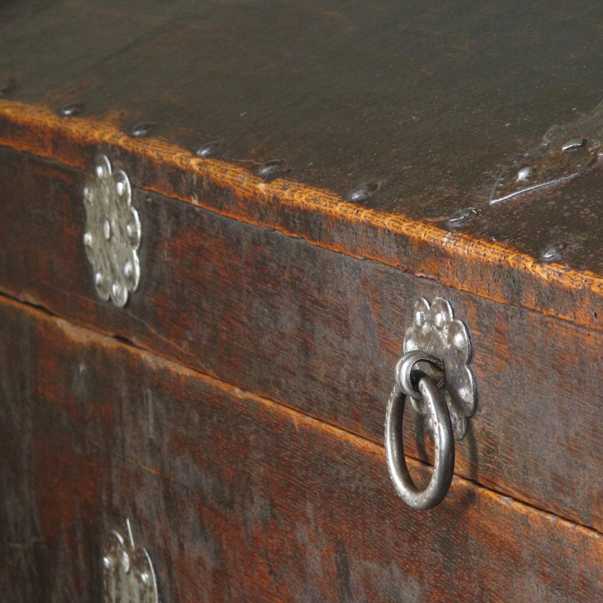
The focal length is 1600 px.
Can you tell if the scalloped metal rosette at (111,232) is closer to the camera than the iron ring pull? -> nope
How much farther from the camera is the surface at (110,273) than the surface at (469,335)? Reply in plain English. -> Behind the surface at (469,335), at a greater camera distance, sits the surface at (110,273), by 11.5 cm.
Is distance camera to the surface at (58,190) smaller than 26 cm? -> nope
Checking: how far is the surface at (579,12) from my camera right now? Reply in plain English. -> The depth of the surface at (579,12) is 47.8 cm.
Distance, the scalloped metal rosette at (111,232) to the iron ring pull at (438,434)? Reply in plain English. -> The distance from the scalloped metal rosette at (111,232) to the iron ring pull at (438,434) is 15.7 cm.
